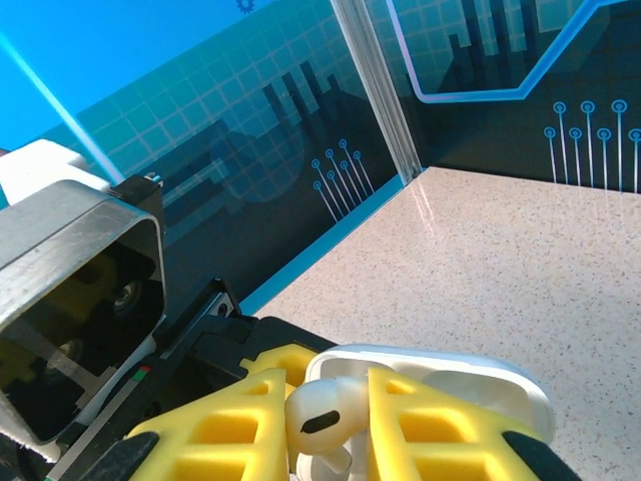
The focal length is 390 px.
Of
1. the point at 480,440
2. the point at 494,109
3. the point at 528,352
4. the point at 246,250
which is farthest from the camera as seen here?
the point at 246,250

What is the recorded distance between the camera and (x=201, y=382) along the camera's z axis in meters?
0.131

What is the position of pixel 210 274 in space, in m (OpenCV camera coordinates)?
(-0.205, 0.054, 0.723)

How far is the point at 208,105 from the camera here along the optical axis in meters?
0.648

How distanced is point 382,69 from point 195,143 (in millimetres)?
388

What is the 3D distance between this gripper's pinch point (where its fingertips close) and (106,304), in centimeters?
5.7

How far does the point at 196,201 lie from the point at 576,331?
1.901ft

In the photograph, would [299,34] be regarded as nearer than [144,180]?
No

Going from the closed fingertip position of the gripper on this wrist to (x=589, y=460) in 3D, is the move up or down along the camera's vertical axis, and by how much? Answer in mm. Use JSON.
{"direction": "down", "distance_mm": 148}

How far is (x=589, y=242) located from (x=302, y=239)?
49.2 centimetres

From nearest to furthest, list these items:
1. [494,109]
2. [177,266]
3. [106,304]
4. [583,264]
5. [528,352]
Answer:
1. [106,304]
2. [528,352]
3. [583,264]
4. [494,109]
5. [177,266]

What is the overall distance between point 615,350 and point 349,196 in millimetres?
553

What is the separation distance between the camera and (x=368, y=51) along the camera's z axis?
748mm

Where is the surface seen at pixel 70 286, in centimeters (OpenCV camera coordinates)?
(-5.2, 0.9, 8.1)

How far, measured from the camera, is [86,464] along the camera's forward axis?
0.104 metres

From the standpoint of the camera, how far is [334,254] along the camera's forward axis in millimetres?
737

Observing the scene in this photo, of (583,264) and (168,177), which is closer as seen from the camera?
(583,264)

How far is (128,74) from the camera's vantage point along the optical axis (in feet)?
1.897

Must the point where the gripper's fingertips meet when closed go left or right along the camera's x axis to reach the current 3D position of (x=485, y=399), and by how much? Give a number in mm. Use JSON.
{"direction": "right", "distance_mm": 36}

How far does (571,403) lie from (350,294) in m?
0.332

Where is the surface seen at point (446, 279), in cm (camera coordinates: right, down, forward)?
(17.8, 5.0, 56.2)

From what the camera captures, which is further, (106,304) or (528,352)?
(528,352)

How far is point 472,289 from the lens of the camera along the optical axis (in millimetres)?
527

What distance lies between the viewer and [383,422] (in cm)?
6.6

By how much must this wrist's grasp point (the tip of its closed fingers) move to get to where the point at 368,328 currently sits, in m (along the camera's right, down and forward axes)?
(0.064, 0.084, 0.463)

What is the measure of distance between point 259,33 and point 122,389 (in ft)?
2.217

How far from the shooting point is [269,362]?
12.0cm
